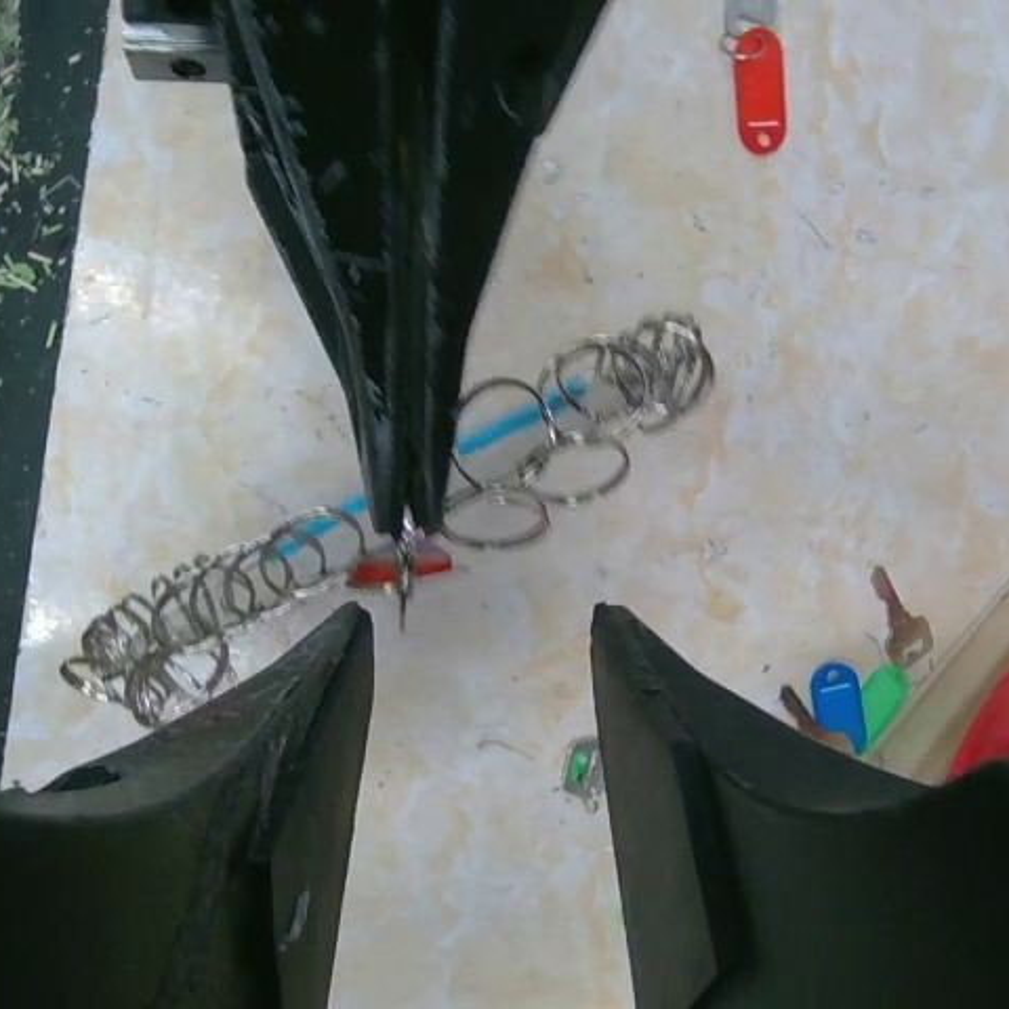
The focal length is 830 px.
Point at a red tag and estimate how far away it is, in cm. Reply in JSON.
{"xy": [757, 57], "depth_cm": 33.5}
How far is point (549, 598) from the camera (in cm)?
34.2
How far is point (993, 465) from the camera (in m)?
0.390
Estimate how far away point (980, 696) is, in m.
0.362
